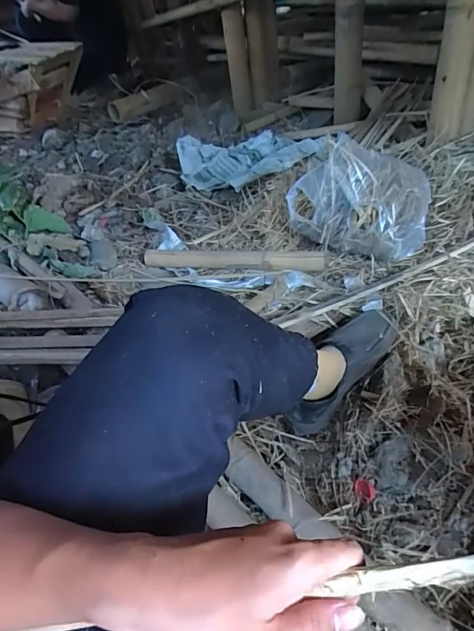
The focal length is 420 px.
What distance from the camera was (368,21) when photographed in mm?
2124

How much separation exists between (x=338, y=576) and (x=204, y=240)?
3.070 feet

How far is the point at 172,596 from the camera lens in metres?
0.212

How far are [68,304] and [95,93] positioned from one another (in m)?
1.782

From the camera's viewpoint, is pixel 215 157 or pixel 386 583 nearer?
pixel 386 583

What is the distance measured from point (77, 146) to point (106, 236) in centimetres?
67.1

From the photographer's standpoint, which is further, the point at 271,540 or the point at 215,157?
the point at 215,157

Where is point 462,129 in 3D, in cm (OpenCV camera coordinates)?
(63.8, -52.7, 117.8)

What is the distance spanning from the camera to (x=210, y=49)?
2.185 metres

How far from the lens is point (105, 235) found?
120.6cm

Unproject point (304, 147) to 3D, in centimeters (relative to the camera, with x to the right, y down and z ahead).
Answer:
(22.1, -55.4, 137.1)

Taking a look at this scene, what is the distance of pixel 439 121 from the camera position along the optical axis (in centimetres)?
114.9

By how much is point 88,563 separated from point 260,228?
872 millimetres

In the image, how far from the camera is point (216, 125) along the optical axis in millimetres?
1725

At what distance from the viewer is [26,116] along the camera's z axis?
5.877ft

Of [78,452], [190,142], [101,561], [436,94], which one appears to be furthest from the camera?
[190,142]

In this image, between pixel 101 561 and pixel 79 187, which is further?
pixel 79 187

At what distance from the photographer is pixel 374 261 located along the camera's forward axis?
90.7 centimetres

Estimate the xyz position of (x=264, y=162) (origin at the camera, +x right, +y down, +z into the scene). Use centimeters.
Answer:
(8.7, -47.9, 130.1)

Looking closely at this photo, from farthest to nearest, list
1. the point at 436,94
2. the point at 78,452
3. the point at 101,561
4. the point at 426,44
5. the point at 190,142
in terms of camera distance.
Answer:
the point at 426,44 > the point at 190,142 > the point at 436,94 > the point at 78,452 > the point at 101,561

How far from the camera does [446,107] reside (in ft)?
3.712

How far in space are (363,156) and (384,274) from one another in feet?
0.875

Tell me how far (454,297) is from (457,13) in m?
0.745
